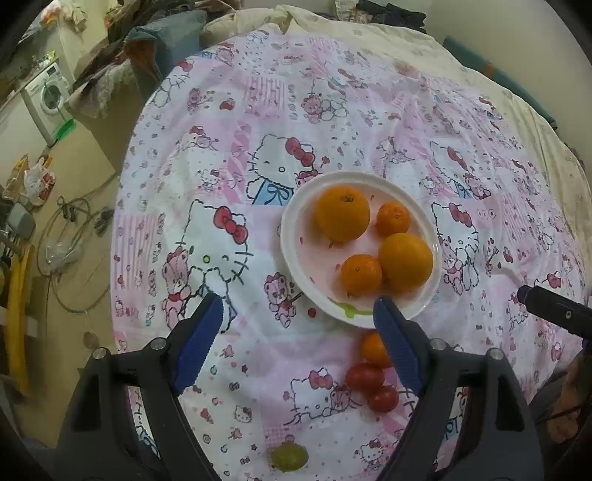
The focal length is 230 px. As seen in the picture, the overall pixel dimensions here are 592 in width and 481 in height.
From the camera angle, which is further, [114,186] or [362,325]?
[114,186]

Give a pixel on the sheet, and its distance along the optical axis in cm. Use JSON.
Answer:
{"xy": [258, 110], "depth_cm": 34.9}

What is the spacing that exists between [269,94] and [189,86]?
0.152 m

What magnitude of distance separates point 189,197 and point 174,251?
0.066 meters

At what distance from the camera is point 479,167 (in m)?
0.343

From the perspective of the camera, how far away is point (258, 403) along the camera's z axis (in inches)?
6.33

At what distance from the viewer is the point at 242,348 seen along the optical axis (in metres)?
0.183

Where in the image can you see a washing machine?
(48, 96)

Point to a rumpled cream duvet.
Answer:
(333, 26)

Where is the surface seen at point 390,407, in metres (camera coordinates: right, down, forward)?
(0.090, 0.164, 0.161)

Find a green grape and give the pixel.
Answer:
(289, 457)

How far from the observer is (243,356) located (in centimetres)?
17.9

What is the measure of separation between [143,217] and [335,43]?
2.330 feet

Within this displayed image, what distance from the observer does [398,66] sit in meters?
0.550

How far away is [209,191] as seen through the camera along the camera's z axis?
24.4 centimetres

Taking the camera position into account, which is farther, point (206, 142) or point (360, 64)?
point (360, 64)

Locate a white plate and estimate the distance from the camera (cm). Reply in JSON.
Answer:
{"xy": [296, 255], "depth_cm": 23.1}

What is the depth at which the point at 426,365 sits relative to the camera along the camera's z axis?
0.060 metres

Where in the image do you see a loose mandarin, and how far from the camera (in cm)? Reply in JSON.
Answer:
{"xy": [374, 350], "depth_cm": 18.3}

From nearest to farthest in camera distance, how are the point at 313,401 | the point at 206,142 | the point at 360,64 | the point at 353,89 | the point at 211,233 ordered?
the point at 313,401
the point at 211,233
the point at 206,142
the point at 353,89
the point at 360,64

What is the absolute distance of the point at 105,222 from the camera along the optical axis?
0.759 m

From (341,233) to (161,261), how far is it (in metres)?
0.196

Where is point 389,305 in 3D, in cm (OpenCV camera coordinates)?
(4.5, 3.3, 10.0)
